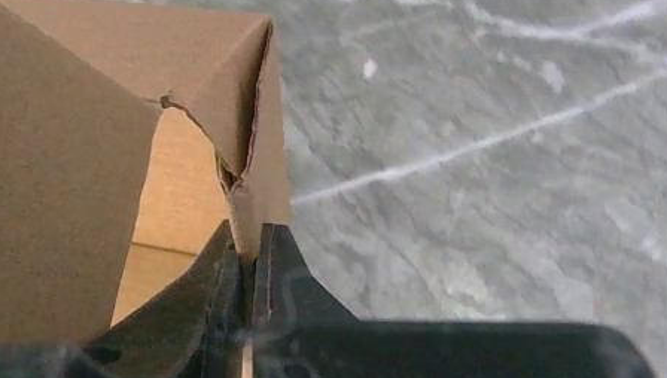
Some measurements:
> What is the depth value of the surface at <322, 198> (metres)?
0.217 metres
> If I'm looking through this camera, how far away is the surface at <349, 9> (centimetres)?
20.4 centimetres
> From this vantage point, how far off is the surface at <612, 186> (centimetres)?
19.7 centimetres
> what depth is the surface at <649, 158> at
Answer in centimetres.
19.4 centimetres
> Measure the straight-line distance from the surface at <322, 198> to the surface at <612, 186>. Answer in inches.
3.5 inches
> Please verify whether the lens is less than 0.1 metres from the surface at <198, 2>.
No
